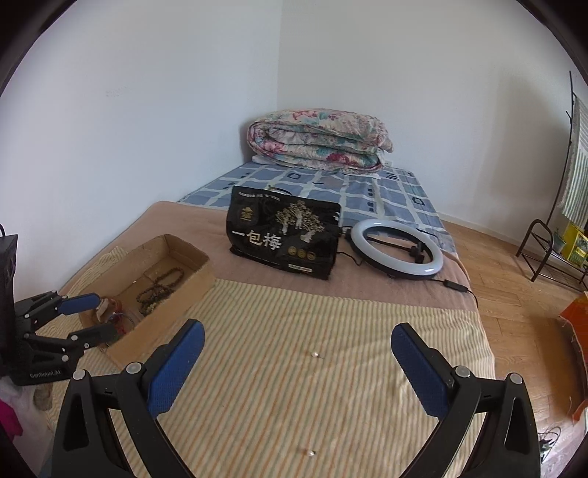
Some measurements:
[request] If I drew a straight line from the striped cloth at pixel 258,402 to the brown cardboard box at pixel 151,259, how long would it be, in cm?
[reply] 37.1
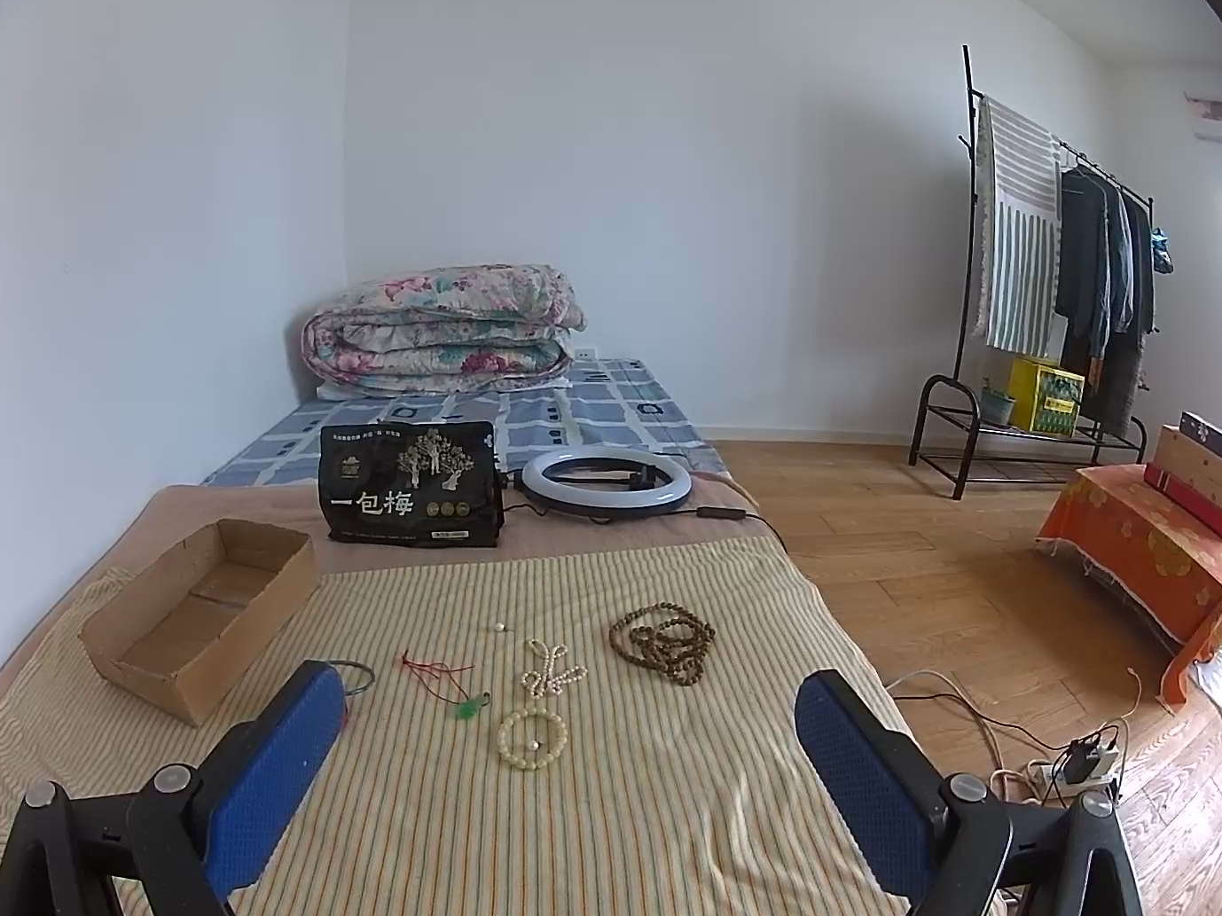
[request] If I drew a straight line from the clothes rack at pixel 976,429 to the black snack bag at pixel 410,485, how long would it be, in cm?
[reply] 177.5
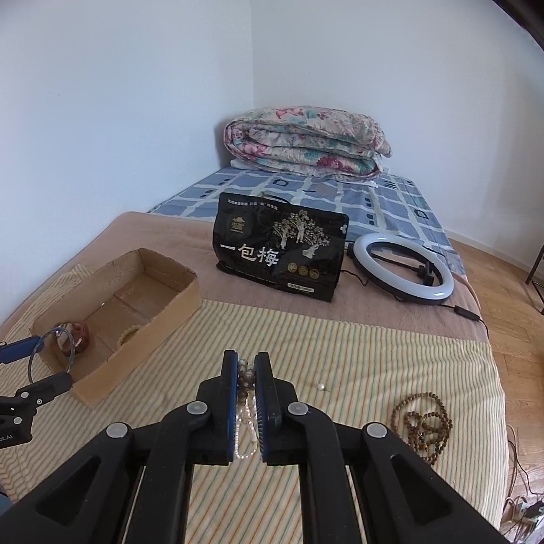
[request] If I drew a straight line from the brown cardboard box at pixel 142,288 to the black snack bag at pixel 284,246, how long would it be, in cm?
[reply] 26.8
